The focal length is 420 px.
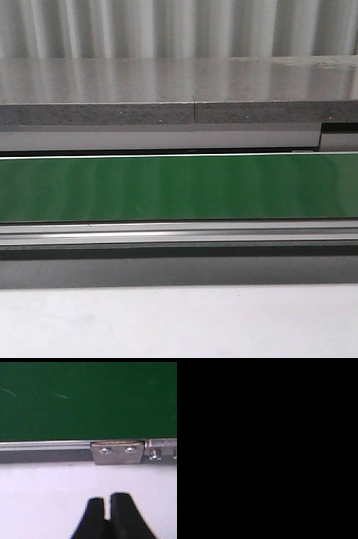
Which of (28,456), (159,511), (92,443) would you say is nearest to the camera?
(92,443)

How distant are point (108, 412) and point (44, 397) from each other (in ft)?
0.135

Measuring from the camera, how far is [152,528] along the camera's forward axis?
31.2 cm

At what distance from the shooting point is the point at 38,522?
31.7 centimetres

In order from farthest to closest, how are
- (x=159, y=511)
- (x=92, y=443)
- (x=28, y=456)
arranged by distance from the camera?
(x=159, y=511), (x=28, y=456), (x=92, y=443)

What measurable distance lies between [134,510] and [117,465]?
0.220 metres

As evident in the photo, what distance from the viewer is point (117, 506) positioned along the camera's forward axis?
0.107 metres

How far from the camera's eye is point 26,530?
0.317 meters

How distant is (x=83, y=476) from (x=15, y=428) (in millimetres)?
82

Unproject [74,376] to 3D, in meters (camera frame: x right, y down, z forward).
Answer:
(-0.009, -0.047, 0.264)

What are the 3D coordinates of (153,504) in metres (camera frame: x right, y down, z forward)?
(0.048, 0.040, 0.315)

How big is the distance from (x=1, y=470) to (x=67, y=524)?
6.5cm

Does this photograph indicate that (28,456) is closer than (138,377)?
No

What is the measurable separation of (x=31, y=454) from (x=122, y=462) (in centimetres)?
7.2

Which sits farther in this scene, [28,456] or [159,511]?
[159,511]

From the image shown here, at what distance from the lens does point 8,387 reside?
0.866 ft

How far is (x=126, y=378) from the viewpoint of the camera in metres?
0.262

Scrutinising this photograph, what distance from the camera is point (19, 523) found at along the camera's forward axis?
31.8cm

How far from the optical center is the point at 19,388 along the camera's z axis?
0.865 ft

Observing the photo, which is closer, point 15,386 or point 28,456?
point 15,386

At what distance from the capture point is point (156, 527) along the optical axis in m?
0.312

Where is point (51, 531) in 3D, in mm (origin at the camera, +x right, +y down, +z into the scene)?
(-27, 59, 316)

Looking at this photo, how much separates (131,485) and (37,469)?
0.238 ft
